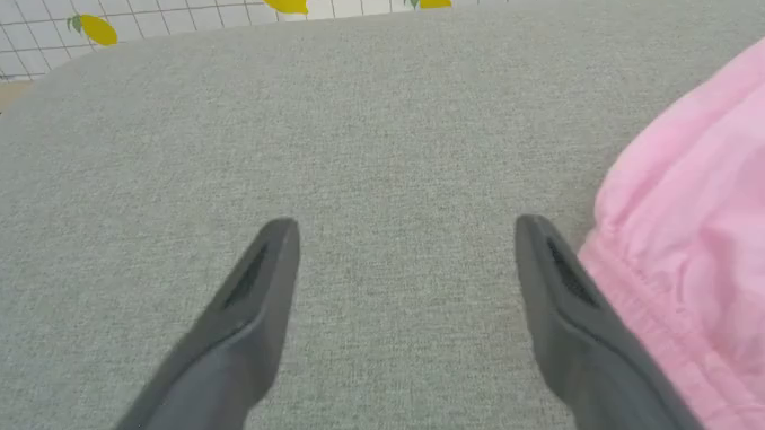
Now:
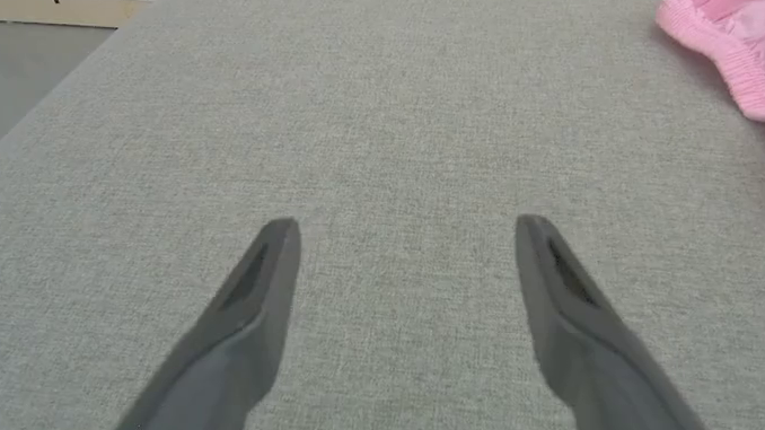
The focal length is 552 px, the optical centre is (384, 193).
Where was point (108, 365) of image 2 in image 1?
out of view
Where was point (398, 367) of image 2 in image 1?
[285, 406]
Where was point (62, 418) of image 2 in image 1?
out of view
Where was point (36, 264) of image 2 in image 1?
out of view
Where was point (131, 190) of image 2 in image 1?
[10, 270]
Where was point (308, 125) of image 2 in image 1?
[190, 177]
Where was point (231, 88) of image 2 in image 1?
[114, 152]
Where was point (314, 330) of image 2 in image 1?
hidden
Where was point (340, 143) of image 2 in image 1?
[222, 190]
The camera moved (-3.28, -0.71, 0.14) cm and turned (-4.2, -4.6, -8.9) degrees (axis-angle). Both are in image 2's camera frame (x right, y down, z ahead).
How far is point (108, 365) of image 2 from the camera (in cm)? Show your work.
Match in image 1: out of view, so can't triangulate
Depth ≈ 20.0 cm
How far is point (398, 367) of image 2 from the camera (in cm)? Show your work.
Match in image 1: (285, 406)
Lens distortion: small
Without the rotation = (285, 406) rotated by (4.2, 4.6, 8.9) degrees = (304, 345)
Disparity in x = 304 - 398 = -94 px
Pixels from centre = 304 - 384 = -80 px
Depth = (focal length × move right - pixels from centre × move ahead) / disparity = (552 × (-3.28) - (-80) × 0.14) / (-94) = (-1810.56 - (-11.2)) / (-94) = -1799.36 / (-94) = 19.1 cm
